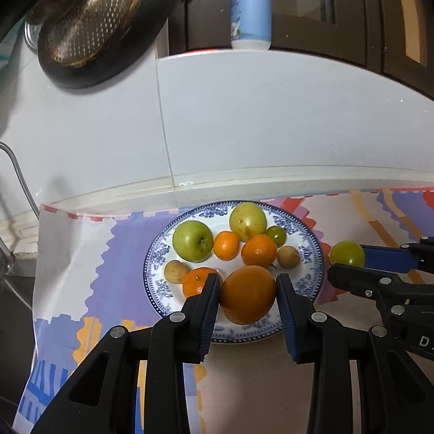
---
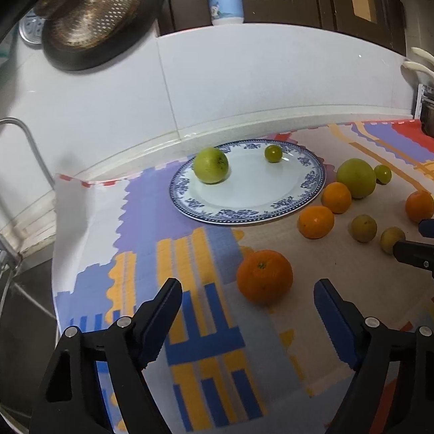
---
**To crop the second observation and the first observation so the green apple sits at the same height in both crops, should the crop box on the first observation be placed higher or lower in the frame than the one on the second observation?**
lower

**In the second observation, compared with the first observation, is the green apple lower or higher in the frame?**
higher

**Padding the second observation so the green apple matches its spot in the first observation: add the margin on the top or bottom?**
top

